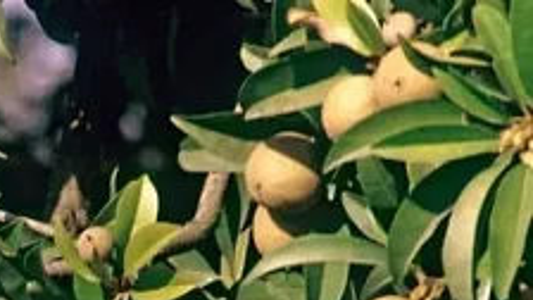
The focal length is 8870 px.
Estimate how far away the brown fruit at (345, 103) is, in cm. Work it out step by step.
Edges: (321, 120), (373, 84)
Actual span ≈ 4.0 cm
Span in the image = √((373 − 321)² + (120 − 84)²) = 63 px
Depth = focal length × actual span ÷ span in the image = 8870 × 4.0 ÷ 63 = 563.2 cm
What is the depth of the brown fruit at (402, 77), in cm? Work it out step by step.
Edges: (373, 86), (439, 86)
Actual span ≈ 4.1 cm
Span in the image = 439 − 373 = 66 px
Depth = focal length × actual span ÷ span in the image = 8870 × 4.1 ÷ 66 = 551.0 cm
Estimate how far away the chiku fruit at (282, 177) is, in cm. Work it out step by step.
Edges: (283, 133), (283, 211)
Actual span ≈ 5.0 cm
Span in the image = 211 − 133 = 78 px
Depth = focal length × actual span ÷ span in the image = 8870 × 5.0 ÷ 78 = 568.6 cm
